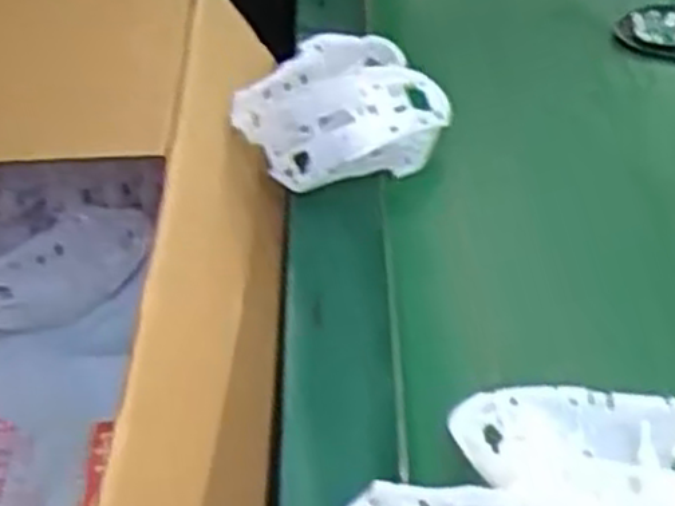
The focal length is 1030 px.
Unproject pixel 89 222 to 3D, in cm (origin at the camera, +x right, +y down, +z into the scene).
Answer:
(-16.6, -2.1, 70.6)

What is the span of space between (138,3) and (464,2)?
1.631 ft

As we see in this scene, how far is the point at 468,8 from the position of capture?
1119 millimetres

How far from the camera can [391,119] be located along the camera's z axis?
2.004ft

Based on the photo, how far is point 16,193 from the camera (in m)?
0.720

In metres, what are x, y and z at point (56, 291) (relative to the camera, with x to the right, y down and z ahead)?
(-0.179, 0.024, 0.677)

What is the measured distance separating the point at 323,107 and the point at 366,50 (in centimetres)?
8.0

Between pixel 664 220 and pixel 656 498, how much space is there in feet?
0.767

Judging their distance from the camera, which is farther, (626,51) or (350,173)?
(626,51)

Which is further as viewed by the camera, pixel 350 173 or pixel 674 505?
pixel 350 173

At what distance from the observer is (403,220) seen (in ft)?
1.984

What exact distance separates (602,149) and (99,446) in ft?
1.145

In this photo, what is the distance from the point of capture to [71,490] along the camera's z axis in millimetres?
614

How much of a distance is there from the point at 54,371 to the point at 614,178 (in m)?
0.358

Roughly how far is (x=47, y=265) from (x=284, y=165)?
0.621 feet

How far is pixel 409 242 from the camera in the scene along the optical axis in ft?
1.967

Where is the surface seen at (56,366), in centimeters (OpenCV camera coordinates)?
(-16.9, 6.8, 63.9)

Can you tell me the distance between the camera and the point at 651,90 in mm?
673

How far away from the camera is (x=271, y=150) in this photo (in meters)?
0.612

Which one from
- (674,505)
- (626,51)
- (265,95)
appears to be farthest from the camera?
(626,51)

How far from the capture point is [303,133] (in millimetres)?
621

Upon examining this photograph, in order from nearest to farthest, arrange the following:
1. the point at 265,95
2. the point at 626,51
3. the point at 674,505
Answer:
the point at 674,505 < the point at 265,95 < the point at 626,51
